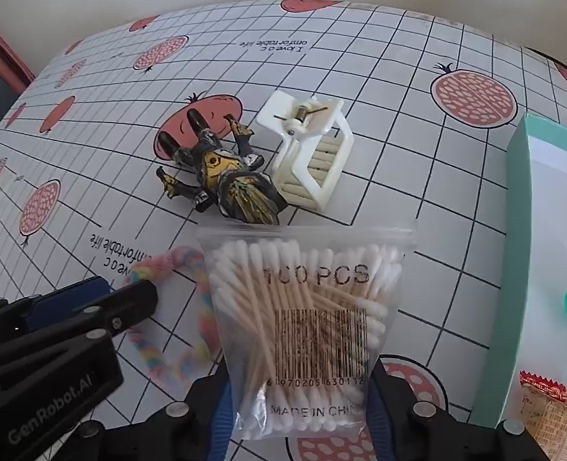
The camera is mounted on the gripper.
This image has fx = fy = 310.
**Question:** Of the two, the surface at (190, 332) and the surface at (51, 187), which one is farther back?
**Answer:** the surface at (51, 187)

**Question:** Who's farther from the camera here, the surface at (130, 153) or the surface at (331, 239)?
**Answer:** the surface at (130, 153)

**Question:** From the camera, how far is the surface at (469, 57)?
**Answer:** approximately 188 millimeters

